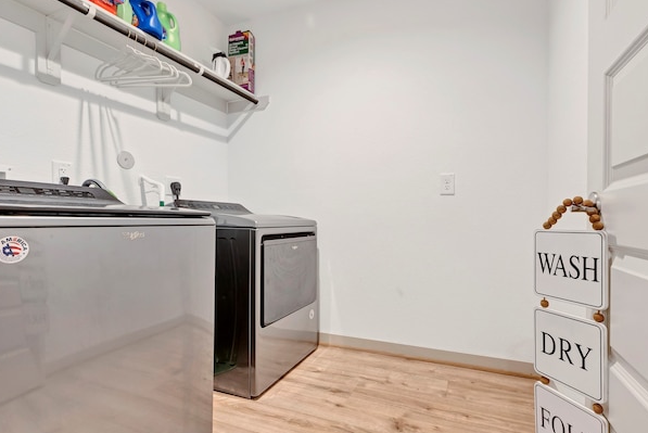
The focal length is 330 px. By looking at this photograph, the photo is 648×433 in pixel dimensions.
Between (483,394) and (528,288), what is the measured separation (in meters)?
0.58

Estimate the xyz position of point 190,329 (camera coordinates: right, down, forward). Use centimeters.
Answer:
(-42, 36, 106)

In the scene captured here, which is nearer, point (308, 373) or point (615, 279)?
point (615, 279)

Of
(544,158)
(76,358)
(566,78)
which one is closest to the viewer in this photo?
(76,358)

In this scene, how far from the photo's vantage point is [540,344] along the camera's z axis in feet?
2.61

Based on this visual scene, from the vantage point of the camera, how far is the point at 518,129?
66.4 inches

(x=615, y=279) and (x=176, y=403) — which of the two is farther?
(x=176, y=403)

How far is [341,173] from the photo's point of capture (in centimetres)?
207

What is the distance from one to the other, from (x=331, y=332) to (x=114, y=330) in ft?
4.73

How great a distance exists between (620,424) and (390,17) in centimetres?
208

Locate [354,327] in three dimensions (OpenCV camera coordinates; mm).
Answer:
(190, 684, 2048)

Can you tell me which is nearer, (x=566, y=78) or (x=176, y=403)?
(x=176, y=403)

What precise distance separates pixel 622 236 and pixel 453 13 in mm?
1720

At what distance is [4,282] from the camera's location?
26.6 inches

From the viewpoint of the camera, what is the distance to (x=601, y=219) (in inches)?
25.8

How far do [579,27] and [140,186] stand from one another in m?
2.06

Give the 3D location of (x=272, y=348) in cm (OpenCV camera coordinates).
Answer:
(-25, 64, 162)

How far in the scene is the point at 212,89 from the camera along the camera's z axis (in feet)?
7.06

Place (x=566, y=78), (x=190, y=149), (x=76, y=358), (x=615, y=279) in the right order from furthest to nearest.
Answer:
1. (x=190, y=149)
2. (x=566, y=78)
3. (x=76, y=358)
4. (x=615, y=279)

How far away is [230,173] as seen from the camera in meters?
2.41

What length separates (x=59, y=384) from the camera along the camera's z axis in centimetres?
76

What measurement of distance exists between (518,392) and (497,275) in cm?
55

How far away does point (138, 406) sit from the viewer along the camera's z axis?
92cm
